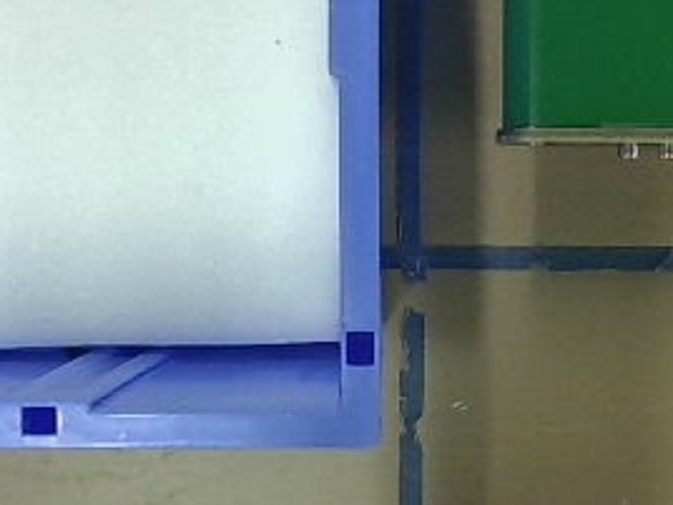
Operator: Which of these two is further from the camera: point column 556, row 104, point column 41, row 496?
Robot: point column 41, row 496
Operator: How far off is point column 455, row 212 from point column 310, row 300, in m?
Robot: 0.074
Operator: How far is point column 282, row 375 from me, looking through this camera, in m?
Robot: 0.418
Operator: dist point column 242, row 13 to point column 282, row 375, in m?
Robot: 0.140
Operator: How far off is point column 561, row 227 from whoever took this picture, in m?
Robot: 0.473
